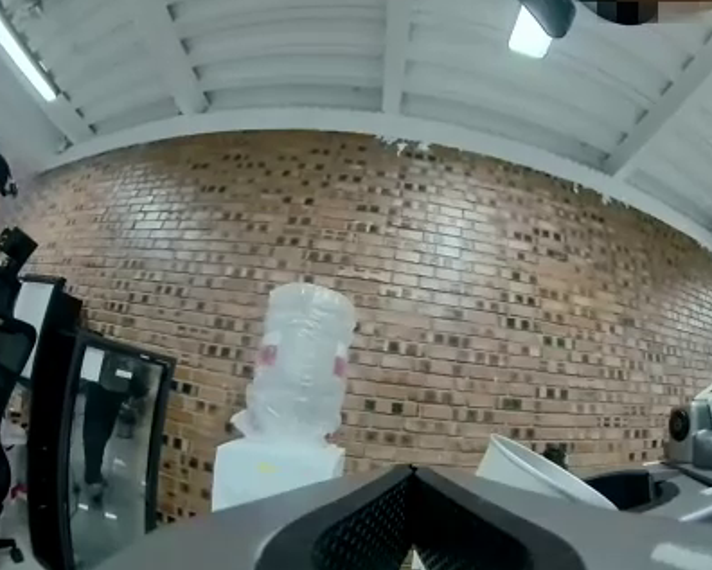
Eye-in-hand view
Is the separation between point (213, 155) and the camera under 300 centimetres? Yes
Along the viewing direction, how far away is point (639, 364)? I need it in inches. 34.7 inches
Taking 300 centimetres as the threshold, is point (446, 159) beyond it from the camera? No
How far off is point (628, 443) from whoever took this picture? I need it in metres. 0.729 metres
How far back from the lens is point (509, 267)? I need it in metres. 1.141 metres
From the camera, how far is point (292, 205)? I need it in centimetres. 134.7 centimetres
